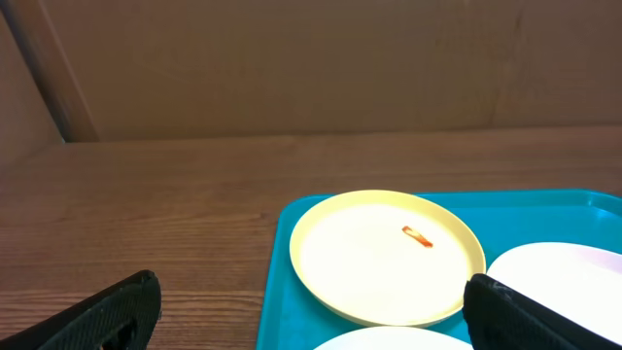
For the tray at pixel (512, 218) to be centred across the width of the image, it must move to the left.
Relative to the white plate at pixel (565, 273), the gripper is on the left.
